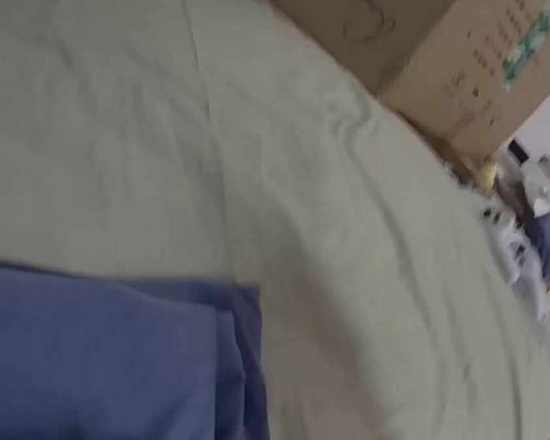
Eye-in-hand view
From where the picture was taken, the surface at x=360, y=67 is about 72 centimetres away.
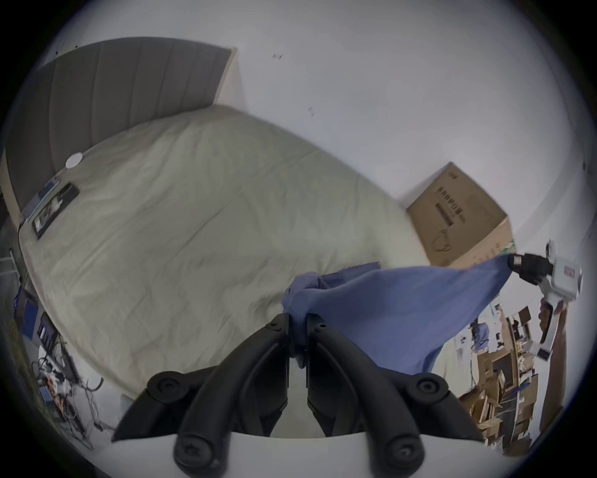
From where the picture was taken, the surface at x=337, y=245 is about 45 centimetres away.
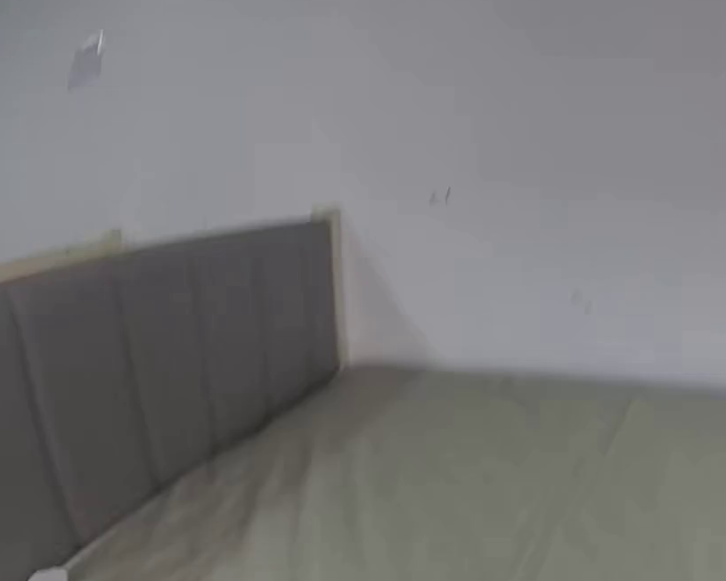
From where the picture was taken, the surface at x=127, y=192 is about 161 centimetres away.
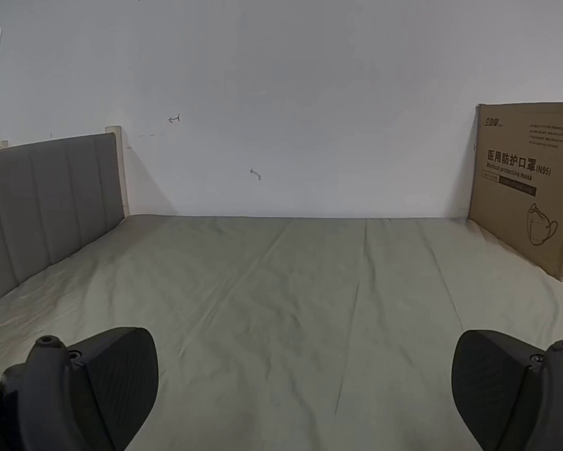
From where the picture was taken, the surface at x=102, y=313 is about 53 centimetres away.
